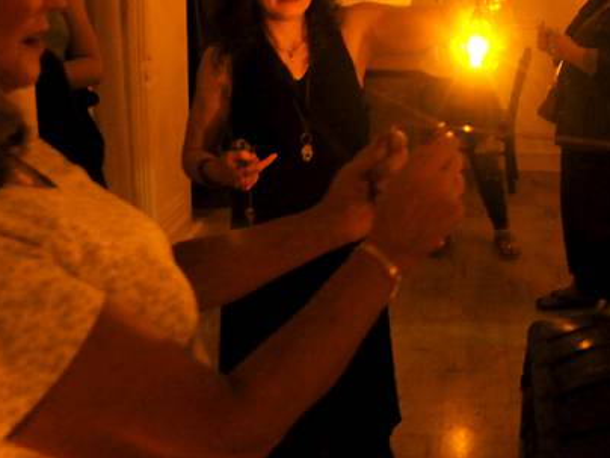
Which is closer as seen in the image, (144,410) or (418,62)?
(144,410)

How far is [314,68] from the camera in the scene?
2154 mm

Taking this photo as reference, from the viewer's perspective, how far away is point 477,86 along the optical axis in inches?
78.9

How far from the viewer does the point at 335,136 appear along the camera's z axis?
2177mm

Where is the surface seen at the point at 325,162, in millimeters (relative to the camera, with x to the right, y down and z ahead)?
(47, -155, 2169)

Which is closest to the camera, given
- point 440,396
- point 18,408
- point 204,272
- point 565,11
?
point 18,408

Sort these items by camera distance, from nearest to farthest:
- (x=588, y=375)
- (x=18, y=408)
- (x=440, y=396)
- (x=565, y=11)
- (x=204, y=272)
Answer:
1. (x=18, y=408)
2. (x=204, y=272)
3. (x=588, y=375)
4. (x=440, y=396)
5. (x=565, y=11)

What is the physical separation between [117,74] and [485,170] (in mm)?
2053

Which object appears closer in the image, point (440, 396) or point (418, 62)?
point (418, 62)

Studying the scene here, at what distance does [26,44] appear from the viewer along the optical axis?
2.96ft

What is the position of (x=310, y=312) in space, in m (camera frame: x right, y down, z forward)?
(0.01, 0.08, 0.95)

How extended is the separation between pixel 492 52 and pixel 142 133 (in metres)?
2.26

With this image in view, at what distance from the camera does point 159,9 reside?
168 inches

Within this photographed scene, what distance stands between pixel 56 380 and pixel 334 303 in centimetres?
29

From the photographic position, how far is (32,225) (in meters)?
0.82

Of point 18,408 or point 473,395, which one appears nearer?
point 18,408

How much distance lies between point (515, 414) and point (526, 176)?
3.26m

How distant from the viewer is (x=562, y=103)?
350 centimetres

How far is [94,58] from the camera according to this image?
284 cm

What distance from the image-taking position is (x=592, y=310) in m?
3.91

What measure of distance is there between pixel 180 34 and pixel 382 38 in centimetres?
247

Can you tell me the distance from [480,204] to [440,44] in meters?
3.55

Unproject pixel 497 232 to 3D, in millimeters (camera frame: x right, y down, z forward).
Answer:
(957, 13, 4655)
